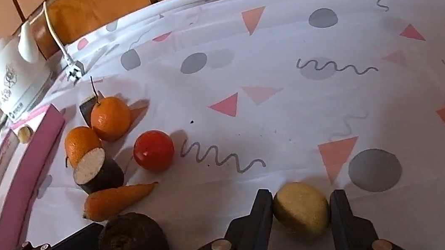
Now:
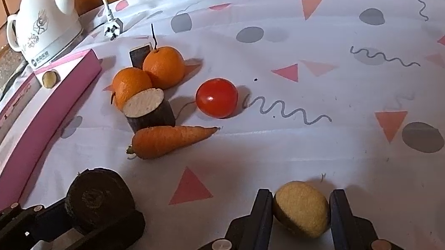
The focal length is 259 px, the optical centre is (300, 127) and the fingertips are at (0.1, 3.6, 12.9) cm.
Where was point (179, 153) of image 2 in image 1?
[126, 213]
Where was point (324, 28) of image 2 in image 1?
[270, 42]
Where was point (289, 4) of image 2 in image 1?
[232, 20]
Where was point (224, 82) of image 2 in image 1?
[157, 134]
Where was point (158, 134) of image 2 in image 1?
[102, 199]
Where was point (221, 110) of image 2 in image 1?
[157, 165]
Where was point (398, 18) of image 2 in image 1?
[353, 14]
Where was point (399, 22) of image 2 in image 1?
[354, 19]
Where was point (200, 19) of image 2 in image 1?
[146, 54]
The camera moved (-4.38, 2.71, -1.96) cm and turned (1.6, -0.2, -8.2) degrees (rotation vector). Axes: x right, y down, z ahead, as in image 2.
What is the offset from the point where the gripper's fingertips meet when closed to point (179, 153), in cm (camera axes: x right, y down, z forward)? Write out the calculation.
In image 1: (126, 213)
Lens distortion: too large to triangulate
Depth ≈ 15.8 cm
Right of the camera ≈ -8.0 cm
Down from the camera ≈ 1.7 cm
From the fingertips = (right, down, depth) - fingertips = (-8.0, 1.7, 15.8) - (0.1, 3.6, 12.9) = (-8.1, -1.9, 2.9) cm
Would the fingertips close on that exact spot? no
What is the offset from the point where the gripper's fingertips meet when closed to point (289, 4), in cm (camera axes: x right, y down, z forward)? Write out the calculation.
In image 1: (232, 20)
Lens distortion: too large to triangulate
Depth ≈ 27.2 cm
Right of the camera ≈ -1.2 cm
Down from the camera ≈ -14.2 cm
From the fingertips = (right, down, depth) - fingertips = (-1.2, -14.2, 27.2) - (0.1, 3.6, 12.9) = (-1.3, -17.8, 14.3) cm
Would the fingertips close on that exact spot? no
